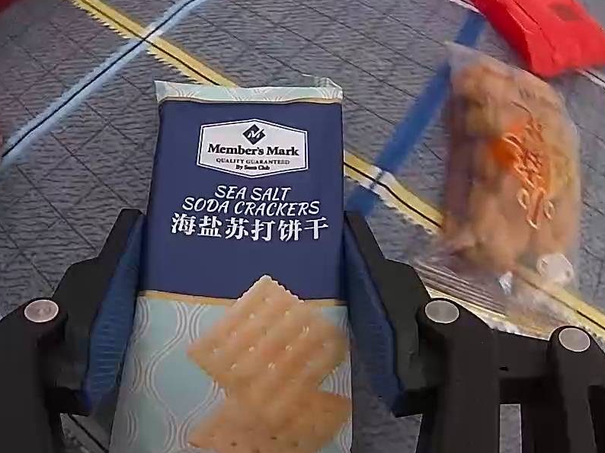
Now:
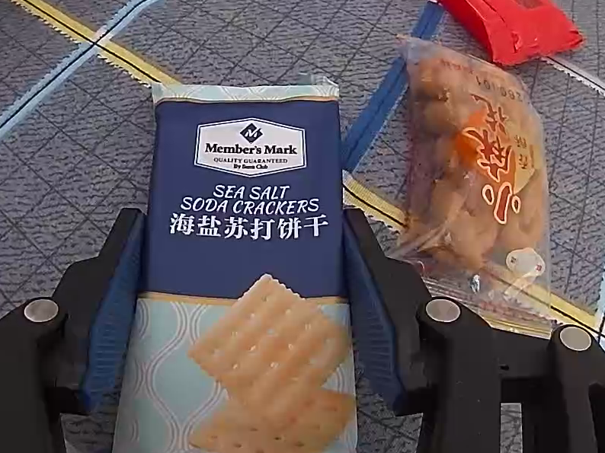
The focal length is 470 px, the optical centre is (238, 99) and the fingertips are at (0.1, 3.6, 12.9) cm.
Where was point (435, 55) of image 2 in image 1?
[478, 64]
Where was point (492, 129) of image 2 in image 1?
[530, 136]
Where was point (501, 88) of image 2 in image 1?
[540, 98]
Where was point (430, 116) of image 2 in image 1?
[471, 122]
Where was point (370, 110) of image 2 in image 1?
[413, 114]
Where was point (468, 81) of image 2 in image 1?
[510, 90]
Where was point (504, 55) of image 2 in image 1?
[542, 66]
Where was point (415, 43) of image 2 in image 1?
[459, 51]
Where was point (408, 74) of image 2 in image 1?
[451, 81]
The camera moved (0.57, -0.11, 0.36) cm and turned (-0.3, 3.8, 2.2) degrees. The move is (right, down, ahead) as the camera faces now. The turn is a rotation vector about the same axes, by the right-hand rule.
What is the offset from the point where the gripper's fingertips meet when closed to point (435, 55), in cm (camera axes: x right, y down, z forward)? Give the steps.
Match in image 1: (478, 64)
Lens distortion: too large to triangulate
Depth by eye ~ 14.7 cm
Right of the camera ~ 6.6 cm
Down from the camera ~ -1.4 cm
From the fingertips = (right, down, depth) - fingertips = (6.6, -1.4, 14.7) - (0.1, 3.6, 12.9) = (6.5, -5.0, 1.8) cm
Between the fingers? no
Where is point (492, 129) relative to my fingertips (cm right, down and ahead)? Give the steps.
Match in image 1: (530, 136)
Lens distortion: too large to triangulate
Depth by eye ~ 12.1 cm
Right of the camera ~ 7.3 cm
Down from the camera ~ 0.9 cm
From the fingertips = (right, down, depth) - fingertips = (7.3, 0.9, 12.1) - (0.1, 3.6, 12.9) = (7.2, -2.7, -0.8) cm
Between the fingers? no
